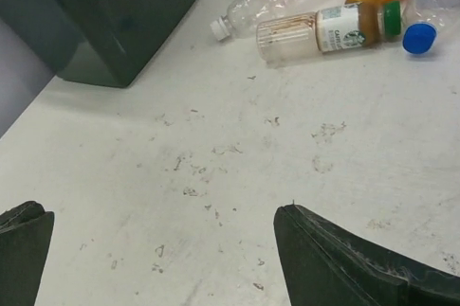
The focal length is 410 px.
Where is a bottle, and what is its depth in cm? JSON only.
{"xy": [436, 3], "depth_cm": 45.3}
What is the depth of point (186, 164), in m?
0.525
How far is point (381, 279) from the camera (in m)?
0.078
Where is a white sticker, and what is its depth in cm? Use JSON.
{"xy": [341, 36], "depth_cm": 49.3}
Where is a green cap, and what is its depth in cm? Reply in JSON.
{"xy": [392, 9], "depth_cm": 46.7}
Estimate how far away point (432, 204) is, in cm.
36.1
